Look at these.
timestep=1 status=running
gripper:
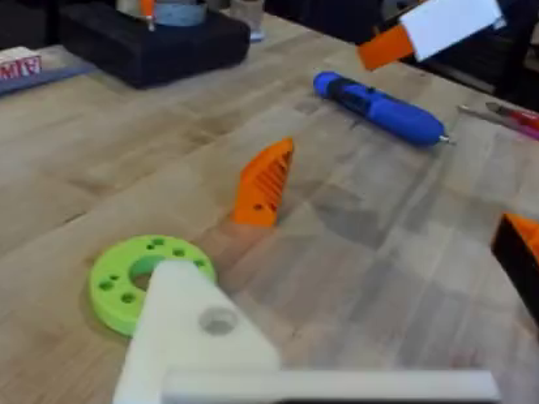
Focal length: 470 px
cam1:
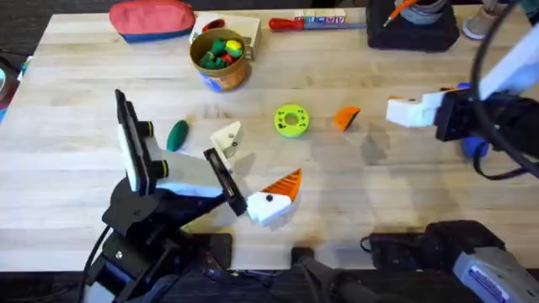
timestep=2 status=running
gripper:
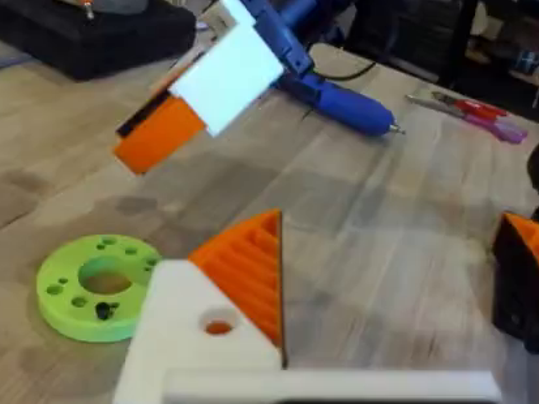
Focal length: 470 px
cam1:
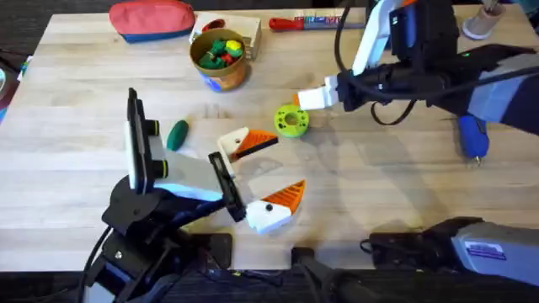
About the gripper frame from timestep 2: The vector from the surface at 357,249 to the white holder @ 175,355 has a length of 36.6 cm.
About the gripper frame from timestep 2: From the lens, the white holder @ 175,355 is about 9.9 cm away.
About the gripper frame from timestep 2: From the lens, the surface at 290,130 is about 62.2 cm away.
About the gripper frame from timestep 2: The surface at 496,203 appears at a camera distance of 58.5 cm.
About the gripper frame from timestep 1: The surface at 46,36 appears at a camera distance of 274.5 cm.
